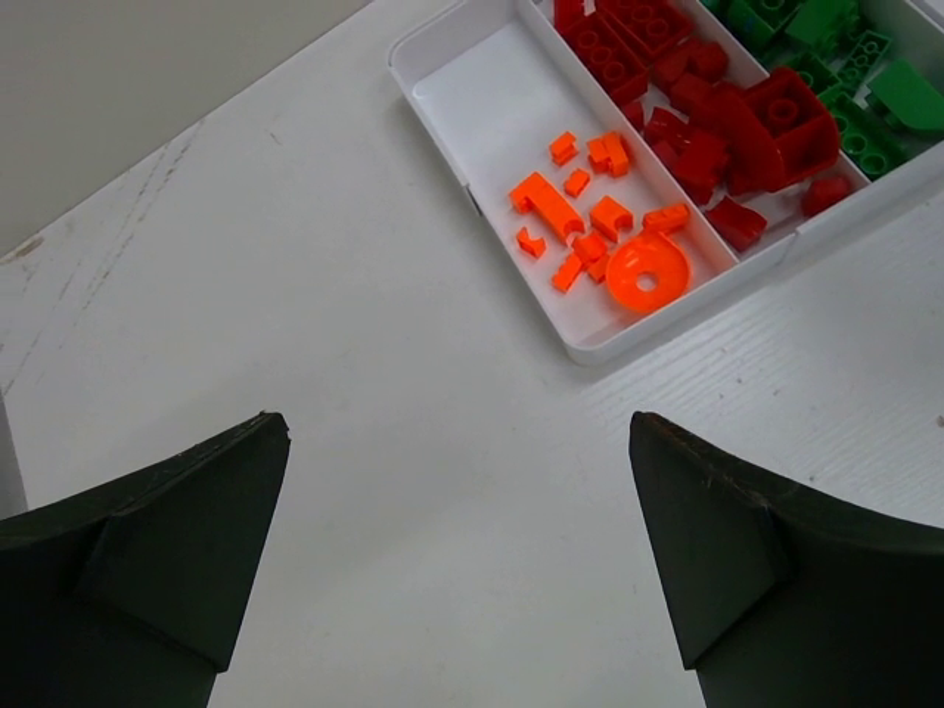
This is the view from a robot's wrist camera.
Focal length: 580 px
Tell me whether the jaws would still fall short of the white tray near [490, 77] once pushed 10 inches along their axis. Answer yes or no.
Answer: yes
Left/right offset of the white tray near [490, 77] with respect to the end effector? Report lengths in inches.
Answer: Close to 0.7 inches right.
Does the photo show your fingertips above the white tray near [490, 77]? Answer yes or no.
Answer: No.
